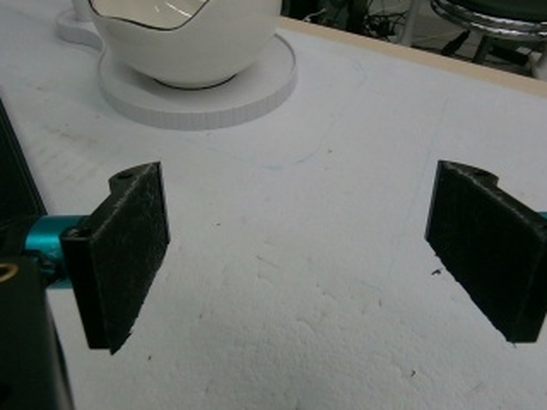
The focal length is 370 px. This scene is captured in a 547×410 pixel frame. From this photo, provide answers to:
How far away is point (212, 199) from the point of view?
0.738 ft

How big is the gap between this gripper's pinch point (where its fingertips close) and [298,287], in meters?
0.082

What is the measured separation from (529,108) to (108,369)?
34.9 centimetres

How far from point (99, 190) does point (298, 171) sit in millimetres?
124

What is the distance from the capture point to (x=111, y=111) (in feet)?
0.922

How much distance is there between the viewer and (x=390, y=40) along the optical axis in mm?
1787

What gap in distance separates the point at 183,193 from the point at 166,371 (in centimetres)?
10.5

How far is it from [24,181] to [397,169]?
0.746 ft

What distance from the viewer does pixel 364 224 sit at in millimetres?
215

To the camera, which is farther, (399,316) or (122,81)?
(122,81)

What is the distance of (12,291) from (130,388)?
11.1 cm

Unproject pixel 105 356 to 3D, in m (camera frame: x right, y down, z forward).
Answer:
(-0.074, 0.066, 0.160)

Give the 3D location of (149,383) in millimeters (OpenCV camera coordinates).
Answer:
(-52, 75, 154)

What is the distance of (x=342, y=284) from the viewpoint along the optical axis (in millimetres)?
189

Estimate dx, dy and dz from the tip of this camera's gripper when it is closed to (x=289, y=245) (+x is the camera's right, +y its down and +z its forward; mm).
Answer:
(2, 16, 91)

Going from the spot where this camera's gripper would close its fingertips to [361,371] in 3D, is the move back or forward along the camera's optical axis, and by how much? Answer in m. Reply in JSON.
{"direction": "forward", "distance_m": 0.048}

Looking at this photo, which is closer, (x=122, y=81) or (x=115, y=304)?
(x=115, y=304)

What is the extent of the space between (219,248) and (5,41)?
1.083 feet

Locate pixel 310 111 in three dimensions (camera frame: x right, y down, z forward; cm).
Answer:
(2.8, -7.3, 29.0)

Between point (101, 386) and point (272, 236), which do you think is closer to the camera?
point (101, 386)

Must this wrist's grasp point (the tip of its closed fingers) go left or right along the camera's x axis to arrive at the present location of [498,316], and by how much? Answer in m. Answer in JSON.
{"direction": "right", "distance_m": 0.044}

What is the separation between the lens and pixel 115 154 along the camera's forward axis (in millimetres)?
248

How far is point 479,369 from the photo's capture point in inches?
6.40

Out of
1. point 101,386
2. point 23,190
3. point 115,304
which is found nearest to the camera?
point 115,304

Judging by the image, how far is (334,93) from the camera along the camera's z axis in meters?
0.308

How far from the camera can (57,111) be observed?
278 millimetres

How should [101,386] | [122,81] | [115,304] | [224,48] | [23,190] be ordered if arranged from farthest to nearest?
1. [122,81]
2. [224,48]
3. [23,190]
4. [101,386]
5. [115,304]
